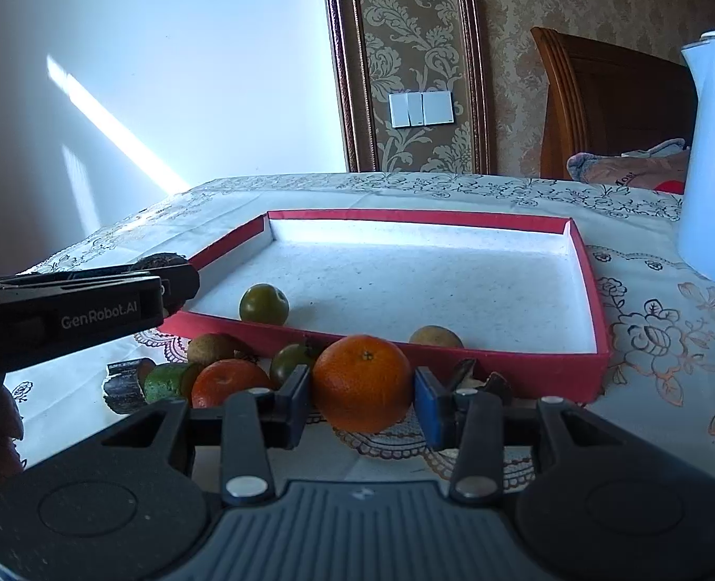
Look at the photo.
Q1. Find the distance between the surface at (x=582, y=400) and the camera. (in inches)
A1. The depth is 6.9 inches.

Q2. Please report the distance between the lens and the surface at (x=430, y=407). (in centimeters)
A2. The depth is 10.6 centimeters.

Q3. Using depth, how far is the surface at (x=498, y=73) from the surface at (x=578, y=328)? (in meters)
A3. Straight line: 1.045 meters.

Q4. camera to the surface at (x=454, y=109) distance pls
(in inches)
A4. Maybe 37.6 inches.

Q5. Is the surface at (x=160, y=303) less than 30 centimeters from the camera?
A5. yes

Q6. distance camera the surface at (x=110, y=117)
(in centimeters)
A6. The surface at (x=110, y=117) sits about 81.8 centimeters away.

